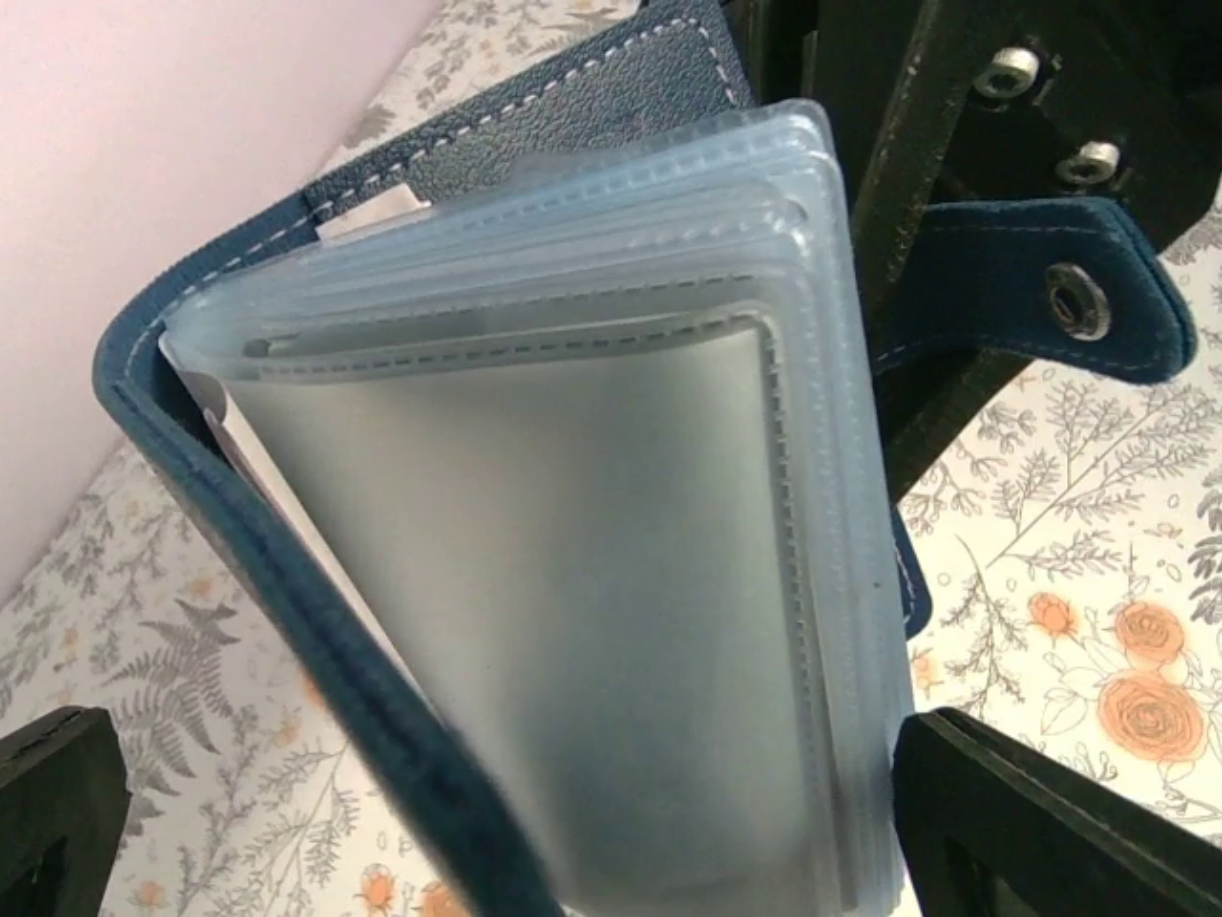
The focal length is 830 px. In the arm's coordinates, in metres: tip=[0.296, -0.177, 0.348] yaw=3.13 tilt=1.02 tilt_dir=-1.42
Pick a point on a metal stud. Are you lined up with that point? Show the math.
Metal stud: at (1077, 300)
Going straight down, the gripper lands: below the image
Gap right in the image ≈ 0.070 m
Gap up in the image ≈ 0.042 m
Image right, in the arm's axes = (cos(yaw), sin(yaw)) = (cos(3.13), sin(3.13)) = (-1.000, 0.012)
Image up, in the arm's axes = (-sin(yaw), cos(yaw)) = (-0.012, -1.000)
Move = gap right × image right + gap up × image up = 0.070 × (-1.000, 0.012) + 0.042 × (-0.012, -1.000) = (-0.071, -0.041) m
Goal = tip + move = (0.296, -0.177) + (-0.071, -0.041) = (0.225, -0.218) m
Distance to move = √((-0.071)² + (-0.041)²) = 0.082 m
Lined up (within 0.02 m)? 0.082 ≥ 0.02, so no
